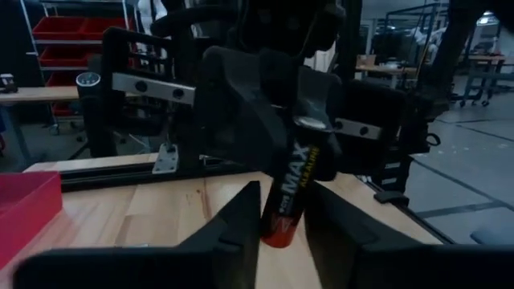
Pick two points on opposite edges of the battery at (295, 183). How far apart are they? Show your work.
True span ≈ 1.3 cm
Edges: (274, 176), (309, 188)
Span in the image = √((309 - 274)² + (188 - 176)²) = 37 px
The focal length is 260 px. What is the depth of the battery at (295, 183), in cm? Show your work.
Depth = focal length × true span / span in the image = 260 × 1.3 / 37 = 9.1 cm
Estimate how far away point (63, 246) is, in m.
0.38
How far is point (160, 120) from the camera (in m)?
0.16
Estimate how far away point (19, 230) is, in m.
0.36
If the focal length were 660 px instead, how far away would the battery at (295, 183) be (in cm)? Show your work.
Depth = focal length × true span / span in the image = 660 × 1.3 / 37 = 23.2 cm
